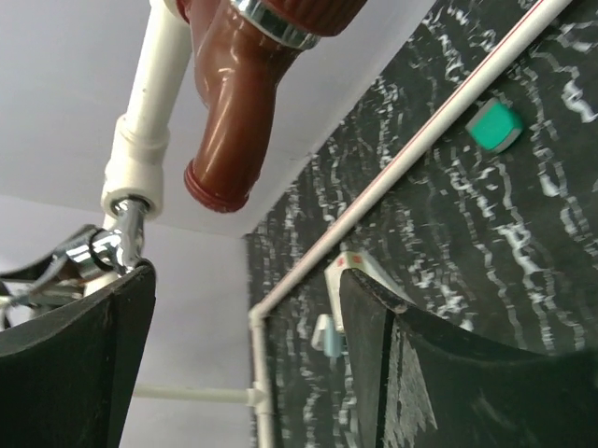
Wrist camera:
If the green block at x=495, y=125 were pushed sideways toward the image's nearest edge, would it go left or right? Right.
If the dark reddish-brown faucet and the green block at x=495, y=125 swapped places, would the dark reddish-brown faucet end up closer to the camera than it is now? No.
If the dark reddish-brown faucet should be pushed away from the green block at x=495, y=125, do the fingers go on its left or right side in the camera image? Right.
